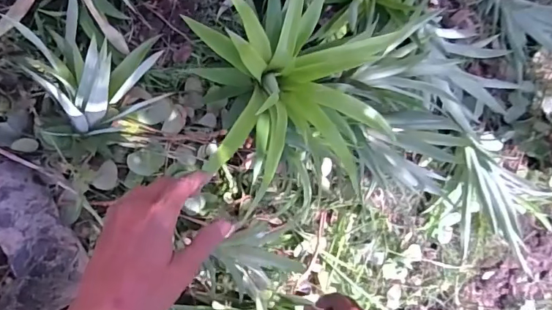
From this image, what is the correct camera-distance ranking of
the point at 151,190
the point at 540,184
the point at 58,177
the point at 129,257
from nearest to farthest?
the point at 129,257 → the point at 151,190 → the point at 58,177 → the point at 540,184

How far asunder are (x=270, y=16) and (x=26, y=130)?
41.3cm

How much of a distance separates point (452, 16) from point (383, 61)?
350 millimetres

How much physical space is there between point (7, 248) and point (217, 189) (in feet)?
1.195

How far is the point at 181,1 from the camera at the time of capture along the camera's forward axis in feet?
2.257

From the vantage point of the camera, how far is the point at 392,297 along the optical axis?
4.478 ft

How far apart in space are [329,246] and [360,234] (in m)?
0.187

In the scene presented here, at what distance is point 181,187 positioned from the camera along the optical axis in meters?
0.393

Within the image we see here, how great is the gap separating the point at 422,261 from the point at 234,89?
34.46 inches

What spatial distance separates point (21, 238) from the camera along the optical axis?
0.652 meters

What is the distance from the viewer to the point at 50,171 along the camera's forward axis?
2.127 ft

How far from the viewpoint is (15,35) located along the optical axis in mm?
561

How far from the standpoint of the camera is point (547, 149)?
1285 millimetres

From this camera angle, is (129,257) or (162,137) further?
(162,137)

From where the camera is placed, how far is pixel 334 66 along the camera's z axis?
0.715m

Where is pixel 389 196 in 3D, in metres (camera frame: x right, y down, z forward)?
(0.276, 0.100, 1.154)

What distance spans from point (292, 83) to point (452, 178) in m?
0.686

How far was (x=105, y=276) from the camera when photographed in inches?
13.54

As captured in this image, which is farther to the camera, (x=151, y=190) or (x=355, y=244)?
(x=355, y=244)

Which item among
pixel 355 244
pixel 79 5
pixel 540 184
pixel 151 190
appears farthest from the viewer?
pixel 540 184

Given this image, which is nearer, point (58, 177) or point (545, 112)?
point (58, 177)

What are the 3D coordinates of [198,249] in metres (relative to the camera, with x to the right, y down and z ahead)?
(-0.068, 0.081, 0.390)

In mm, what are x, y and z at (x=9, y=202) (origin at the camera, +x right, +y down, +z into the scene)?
(-394, 71, 644)
